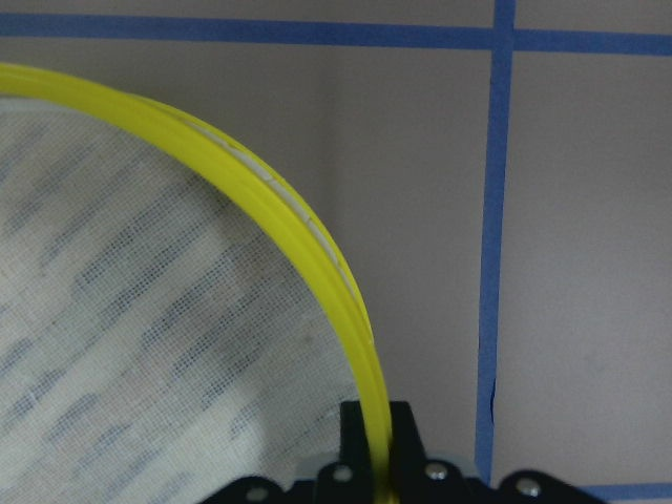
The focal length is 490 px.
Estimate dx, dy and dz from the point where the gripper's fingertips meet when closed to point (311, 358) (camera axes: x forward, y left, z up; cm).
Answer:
(2.5, 2.3, 1.8)

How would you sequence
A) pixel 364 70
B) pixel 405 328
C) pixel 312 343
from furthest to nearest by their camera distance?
pixel 405 328, pixel 364 70, pixel 312 343

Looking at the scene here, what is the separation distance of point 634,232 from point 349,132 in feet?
0.504

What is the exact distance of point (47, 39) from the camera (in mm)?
215

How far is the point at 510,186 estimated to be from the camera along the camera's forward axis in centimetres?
23.8

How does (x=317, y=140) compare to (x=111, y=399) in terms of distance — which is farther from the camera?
(x=317, y=140)

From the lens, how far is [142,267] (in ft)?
0.625

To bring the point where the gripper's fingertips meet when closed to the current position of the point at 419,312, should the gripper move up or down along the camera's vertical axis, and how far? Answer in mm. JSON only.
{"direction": "up", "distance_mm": 28}

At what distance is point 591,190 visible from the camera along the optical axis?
0.791 ft

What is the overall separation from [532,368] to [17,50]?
29.1cm

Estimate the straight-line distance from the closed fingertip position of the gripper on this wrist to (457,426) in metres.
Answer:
0.115

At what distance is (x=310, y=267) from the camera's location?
12.7 centimetres

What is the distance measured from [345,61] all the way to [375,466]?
6.80 inches

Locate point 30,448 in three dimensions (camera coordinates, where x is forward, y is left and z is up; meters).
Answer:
(0.195, 0.126, -0.081)

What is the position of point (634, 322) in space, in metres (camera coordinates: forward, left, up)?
(0.254, -0.153, -0.039)

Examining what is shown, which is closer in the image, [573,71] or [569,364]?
[573,71]

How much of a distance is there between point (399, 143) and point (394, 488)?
6.14 inches

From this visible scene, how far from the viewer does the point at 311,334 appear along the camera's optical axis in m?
0.184

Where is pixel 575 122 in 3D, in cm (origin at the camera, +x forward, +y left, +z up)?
(23.5, -11.3, 6.1)

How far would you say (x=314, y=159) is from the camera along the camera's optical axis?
0.757 ft

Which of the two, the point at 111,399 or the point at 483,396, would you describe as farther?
the point at 483,396

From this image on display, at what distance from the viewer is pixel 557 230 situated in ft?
0.799

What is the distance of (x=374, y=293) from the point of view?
24.3 cm

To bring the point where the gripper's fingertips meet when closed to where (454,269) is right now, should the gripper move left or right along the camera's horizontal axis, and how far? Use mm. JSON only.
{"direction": "right", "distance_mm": 45}

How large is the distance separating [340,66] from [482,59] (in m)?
0.067

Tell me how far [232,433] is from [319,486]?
0.099 meters

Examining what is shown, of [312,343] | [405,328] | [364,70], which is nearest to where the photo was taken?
[312,343]
